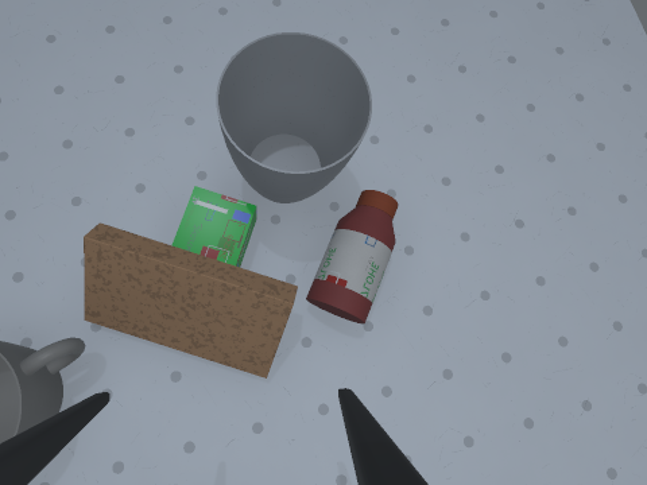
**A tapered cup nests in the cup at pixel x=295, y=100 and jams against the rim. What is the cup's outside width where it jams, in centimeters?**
8.8

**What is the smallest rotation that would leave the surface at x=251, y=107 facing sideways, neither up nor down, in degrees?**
10

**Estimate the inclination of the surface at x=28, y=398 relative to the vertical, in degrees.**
3

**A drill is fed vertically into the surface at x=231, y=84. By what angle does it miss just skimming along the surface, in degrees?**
3

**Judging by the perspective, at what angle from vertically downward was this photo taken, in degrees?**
15

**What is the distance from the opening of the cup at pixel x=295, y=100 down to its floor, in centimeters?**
10.1

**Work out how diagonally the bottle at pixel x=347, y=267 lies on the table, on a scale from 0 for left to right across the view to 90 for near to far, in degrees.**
68

